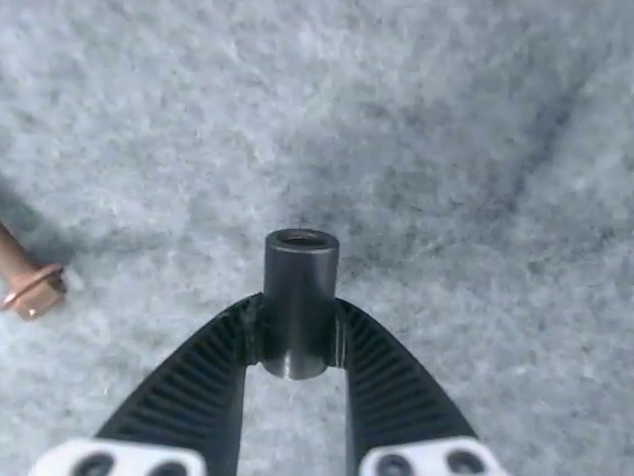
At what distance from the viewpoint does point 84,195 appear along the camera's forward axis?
0.447 ft

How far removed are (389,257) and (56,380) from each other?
0.12m

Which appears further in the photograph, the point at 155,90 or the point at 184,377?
the point at 155,90

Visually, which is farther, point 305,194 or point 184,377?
point 305,194

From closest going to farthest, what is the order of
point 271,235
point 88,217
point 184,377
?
point 184,377, point 271,235, point 88,217

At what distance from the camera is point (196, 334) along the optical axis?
10.7 cm

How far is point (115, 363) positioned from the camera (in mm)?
152

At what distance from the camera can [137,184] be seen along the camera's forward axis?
0.14 meters

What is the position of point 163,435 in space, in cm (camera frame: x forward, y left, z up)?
(8.0, 2.9, -3.5)

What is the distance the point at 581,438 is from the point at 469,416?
40mm

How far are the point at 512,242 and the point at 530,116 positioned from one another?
0.119 ft

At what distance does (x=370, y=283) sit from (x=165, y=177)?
0.07 metres

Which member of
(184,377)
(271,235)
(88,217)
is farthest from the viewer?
(88,217)

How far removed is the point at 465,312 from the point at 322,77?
0.273 ft

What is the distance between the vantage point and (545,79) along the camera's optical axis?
0.12m

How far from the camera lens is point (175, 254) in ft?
0.46

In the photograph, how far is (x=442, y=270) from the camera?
13.8 centimetres

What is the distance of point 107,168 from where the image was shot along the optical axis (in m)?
0.13

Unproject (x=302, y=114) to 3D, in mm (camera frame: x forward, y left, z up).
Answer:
(127, 7, 35)

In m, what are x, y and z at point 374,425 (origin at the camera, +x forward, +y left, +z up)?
(0.085, -0.009, -0.036)

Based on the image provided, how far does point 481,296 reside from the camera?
0.14 meters

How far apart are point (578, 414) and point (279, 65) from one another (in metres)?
0.15

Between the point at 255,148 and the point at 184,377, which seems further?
the point at 255,148
